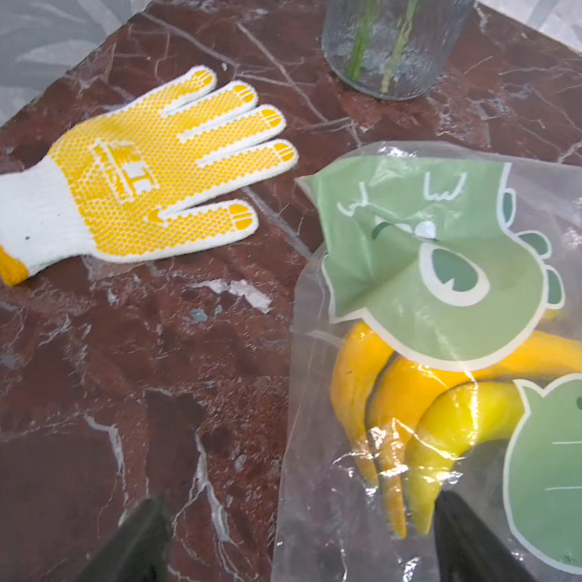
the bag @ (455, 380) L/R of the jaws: right
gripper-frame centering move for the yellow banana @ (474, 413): 9.5 cm right / 6.4 cm down
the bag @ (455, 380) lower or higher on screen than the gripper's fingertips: higher
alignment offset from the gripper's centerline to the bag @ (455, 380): 8.5 cm right / 4.9 cm down
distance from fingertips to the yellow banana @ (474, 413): 15.1 cm
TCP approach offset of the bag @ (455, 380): 10.8 cm
